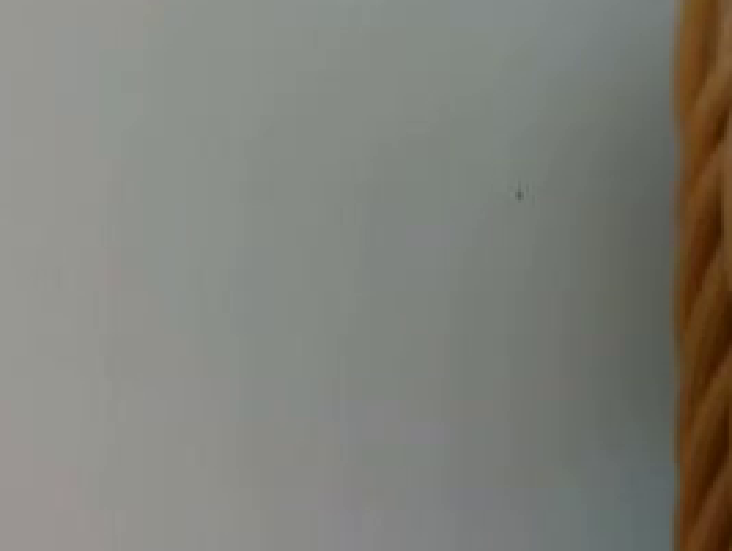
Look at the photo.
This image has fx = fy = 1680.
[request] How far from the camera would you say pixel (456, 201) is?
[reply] 240 millimeters
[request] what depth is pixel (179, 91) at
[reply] 221 millimeters
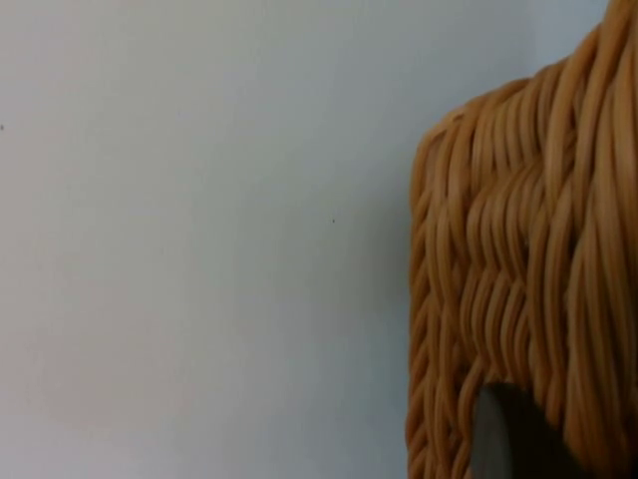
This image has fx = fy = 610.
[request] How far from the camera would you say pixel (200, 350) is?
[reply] 222 millimeters
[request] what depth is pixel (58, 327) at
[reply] 190 millimeters
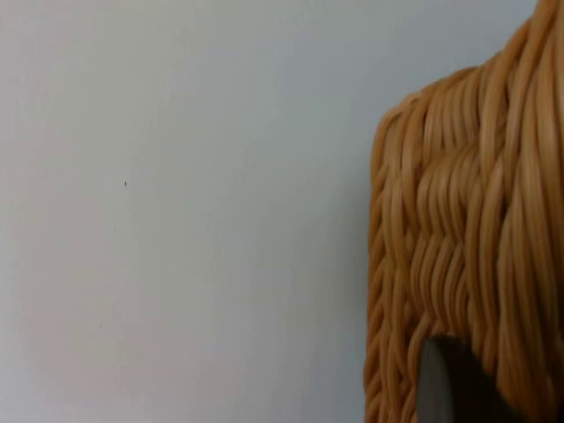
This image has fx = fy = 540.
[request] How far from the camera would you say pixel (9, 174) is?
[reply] 173 millimeters
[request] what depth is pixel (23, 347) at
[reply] 180 millimeters
